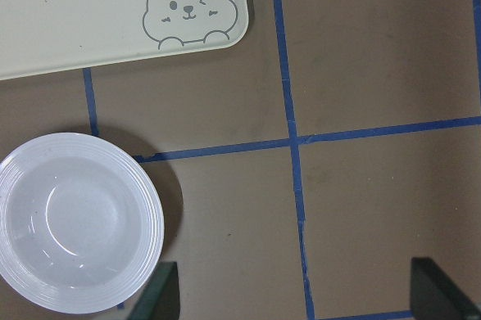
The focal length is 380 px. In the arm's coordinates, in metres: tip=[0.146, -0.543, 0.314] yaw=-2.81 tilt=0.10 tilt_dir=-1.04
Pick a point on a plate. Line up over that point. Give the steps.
Plate: pixel (83, 218)
Where the gripper would land: (279, 172)
Gap right in the picture ≈ -0.251 m
Gap up in the picture ≈ -0.055 m
Picture right, in the arm's axes = (cos(yaw), sin(yaw)) = (cos(-2.81), sin(-2.81)) = (-0.946, -0.326)
Picture up, in the arm's axes = (-sin(yaw), cos(yaw)) = (0.326, -0.946)
Move = gap right × picture right + gap up × picture up = -0.251 × (-0.946, -0.326) + (-0.055) × (0.326, -0.946) = (0.220, 0.134) m
Goal = tip + move = (0.146, -0.543) + (0.220, 0.134) = (0.366, -0.409) m
Distance to move = √(0.220² + 0.134²) = 0.258 m
Lined up to begin with (within 0.02 m)? 0.258 ≥ 0.02, so no
